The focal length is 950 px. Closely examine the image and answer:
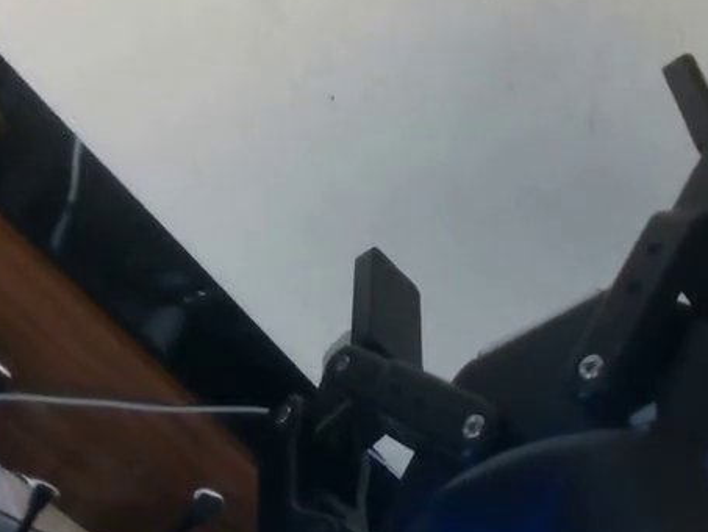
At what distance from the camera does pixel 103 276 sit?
799 mm

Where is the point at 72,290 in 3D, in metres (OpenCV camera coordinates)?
(-0.234, 0.021, 0.815)

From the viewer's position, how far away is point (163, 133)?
22.48 inches

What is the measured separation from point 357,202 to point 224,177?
85mm

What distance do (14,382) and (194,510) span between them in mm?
241

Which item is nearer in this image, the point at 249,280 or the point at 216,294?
the point at 249,280

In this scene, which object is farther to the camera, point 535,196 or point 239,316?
point 239,316

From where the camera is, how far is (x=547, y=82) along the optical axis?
452 millimetres

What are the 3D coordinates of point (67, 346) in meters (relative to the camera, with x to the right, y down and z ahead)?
(-0.259, 0.074, 0.883)

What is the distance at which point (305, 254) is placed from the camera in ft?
2.011

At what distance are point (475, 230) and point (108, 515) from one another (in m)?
0.798

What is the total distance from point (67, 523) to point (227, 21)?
91.4cm

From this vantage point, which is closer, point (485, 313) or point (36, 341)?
point (485, 313)

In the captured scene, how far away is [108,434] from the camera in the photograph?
0.993 m

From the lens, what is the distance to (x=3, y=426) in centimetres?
105.8

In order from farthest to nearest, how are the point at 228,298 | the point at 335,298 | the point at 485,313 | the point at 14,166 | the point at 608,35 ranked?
the point at 14,166 → the point at 228,298 → the point at 335,298 → the point at 485,313 → the point at 608,35

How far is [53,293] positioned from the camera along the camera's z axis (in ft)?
2.715

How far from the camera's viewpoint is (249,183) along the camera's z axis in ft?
1.899

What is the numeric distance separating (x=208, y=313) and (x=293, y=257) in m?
0.171

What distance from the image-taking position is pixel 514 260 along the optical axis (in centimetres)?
55.1

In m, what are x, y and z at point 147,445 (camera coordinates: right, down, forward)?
(-0.211, 0.184, 0.987)

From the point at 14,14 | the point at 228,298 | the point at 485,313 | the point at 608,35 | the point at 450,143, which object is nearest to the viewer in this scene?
the point at 608,35

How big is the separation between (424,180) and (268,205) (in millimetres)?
110
